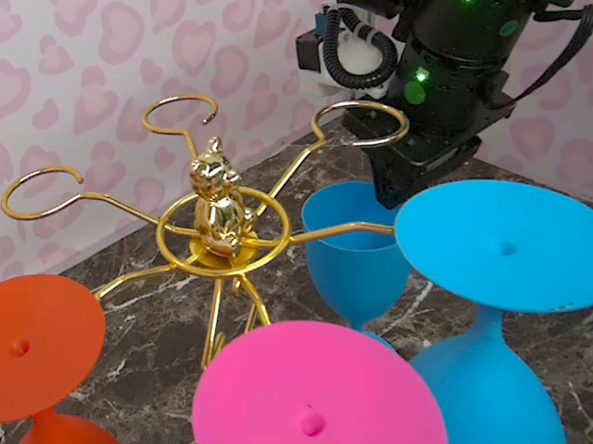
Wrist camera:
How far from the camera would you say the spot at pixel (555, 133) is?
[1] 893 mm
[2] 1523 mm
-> 1
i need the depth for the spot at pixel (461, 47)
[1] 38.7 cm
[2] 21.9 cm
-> 1
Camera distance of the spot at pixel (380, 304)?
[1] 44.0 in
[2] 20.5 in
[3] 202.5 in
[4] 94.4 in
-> 2
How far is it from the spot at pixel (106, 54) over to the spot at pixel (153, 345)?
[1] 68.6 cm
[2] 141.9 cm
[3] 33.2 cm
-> 3
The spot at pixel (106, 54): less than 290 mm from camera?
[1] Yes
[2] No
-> 2
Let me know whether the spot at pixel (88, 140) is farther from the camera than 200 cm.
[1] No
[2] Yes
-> 1
